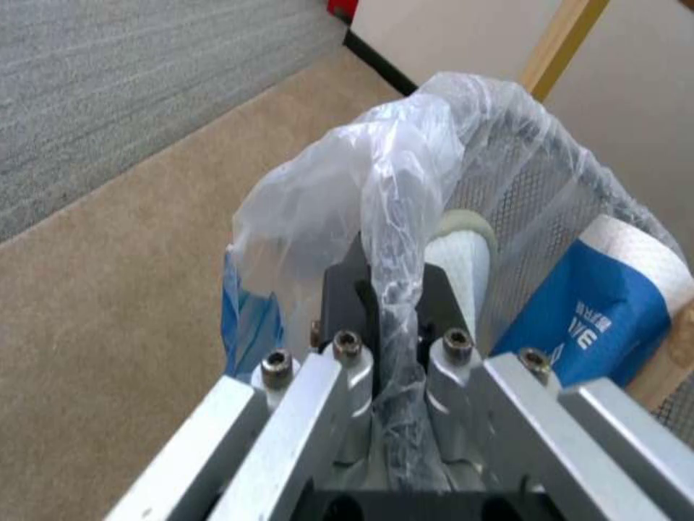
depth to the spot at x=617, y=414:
72 mm.
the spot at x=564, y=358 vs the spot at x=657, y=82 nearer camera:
The spot at x=564, y=358.
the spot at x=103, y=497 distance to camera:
397 mm.
